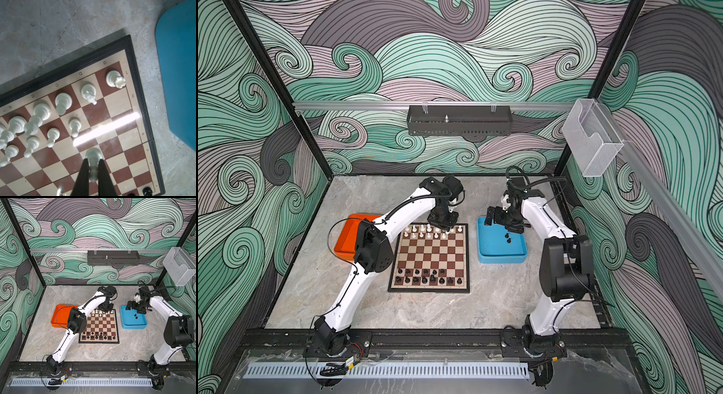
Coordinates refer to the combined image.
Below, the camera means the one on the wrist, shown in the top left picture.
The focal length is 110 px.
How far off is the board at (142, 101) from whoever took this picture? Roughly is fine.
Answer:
15 cm
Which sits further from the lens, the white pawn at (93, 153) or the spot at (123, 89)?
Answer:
the spot at (123, 89)
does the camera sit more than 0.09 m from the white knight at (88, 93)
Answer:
yep
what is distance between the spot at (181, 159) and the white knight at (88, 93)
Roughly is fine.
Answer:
24 cm
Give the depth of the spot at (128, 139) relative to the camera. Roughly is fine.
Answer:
17 cm
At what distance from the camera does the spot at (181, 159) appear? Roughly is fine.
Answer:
23 cm
